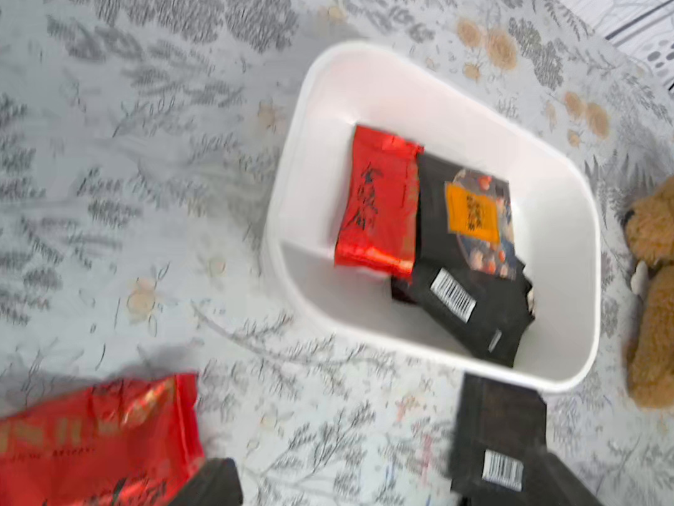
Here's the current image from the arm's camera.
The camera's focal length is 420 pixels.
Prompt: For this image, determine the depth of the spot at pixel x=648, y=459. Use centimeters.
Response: 38.8 centimeters.

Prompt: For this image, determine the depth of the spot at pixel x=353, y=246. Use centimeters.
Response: 26.9 centimeters.

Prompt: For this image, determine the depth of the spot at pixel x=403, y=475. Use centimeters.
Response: 28.2 centimeters.

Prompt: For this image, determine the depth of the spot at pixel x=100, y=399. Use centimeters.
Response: 21.1 centimeters.

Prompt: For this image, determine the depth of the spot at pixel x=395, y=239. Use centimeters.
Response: 27.5 centimeters.

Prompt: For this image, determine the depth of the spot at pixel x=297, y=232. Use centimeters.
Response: 27.3 centimeters.

